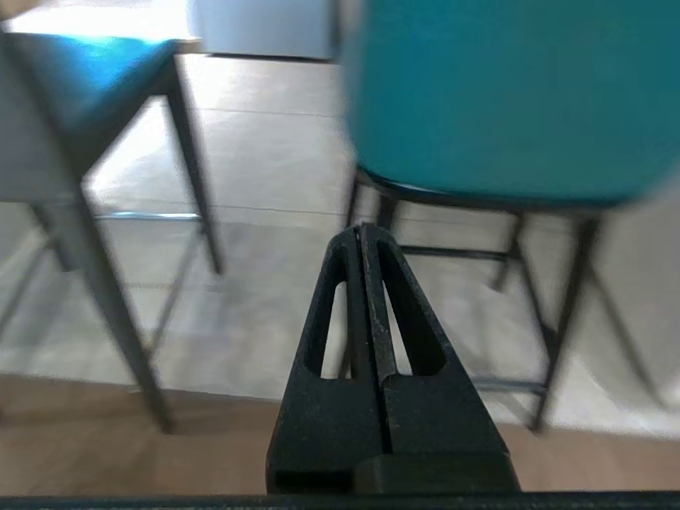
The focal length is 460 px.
How far from the camera would you say the teal stool at (540, 92) is in mm? Tell me briefly.

Estimated at 390 mm.

Estimate depth: the point at (660, 243). In mm, please. Tell me briefly.

Looks like 840 mm.

closest to cam between the point at (42, 71) and the point at (162, 335)? Answer in a sentence.

That would be the point at (42, 71).

I'd like to know the distance between the teal stool at (540, 92) and the point at (533, 324). In mm, please. Answer in a sentence.

I'd say 760 mm.

Give me the range from the camera to the point at (72, 431). In mm, please. Answer in a sentence.

It's roughly 818 mm from the lens.

If I'm looking through this camera, how far away is the point at (437, 114) in mm? Tell me briefly.

Looks like 418 mm.

The point at (571, 181) and the point at (660, 243): distance in mm? Tell me briefly.

Around 511 mm, point to point.

ok so the point at (533, 324) and the point at (571, 181), which one is further away from the camera in this shot
Answer in a sentence.

It would be the point at (533, 324).

